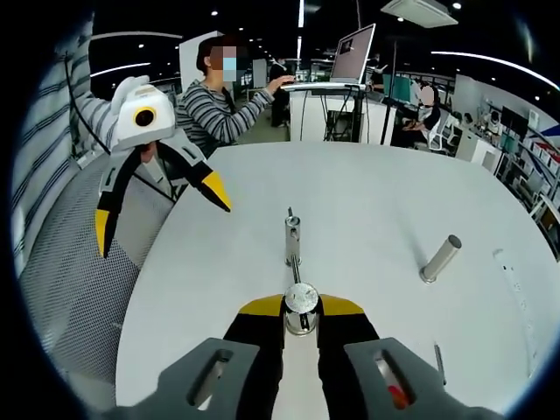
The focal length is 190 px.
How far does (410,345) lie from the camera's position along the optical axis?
11.8 centimetres

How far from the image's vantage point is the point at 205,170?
7.75 inches

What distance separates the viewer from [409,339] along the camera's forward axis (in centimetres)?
12.4

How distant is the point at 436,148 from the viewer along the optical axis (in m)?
1.736

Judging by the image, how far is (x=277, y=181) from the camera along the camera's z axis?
33.8cm

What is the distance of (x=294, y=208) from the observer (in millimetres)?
279

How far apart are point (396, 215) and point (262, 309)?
0.255 m

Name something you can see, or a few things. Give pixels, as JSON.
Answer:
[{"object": "thin loose pin", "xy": [438, 360]}]

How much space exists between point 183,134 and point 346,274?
0.266m

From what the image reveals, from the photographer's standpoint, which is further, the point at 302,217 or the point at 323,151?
the point at 323,151

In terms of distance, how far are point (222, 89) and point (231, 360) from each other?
3.173 feet

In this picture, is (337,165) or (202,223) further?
(337,165)

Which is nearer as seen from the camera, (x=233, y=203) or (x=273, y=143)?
(x=233, y=203)

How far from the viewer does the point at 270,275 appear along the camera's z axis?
7.58 inches

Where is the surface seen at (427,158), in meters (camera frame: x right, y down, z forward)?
(0.442, -0.181, 0.467)

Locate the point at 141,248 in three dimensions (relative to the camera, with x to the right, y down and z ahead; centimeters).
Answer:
(-23.7, 5.3, 21.8)

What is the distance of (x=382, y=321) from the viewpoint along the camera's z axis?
14.4 centimetres

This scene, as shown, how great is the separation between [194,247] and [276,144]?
0.374 m
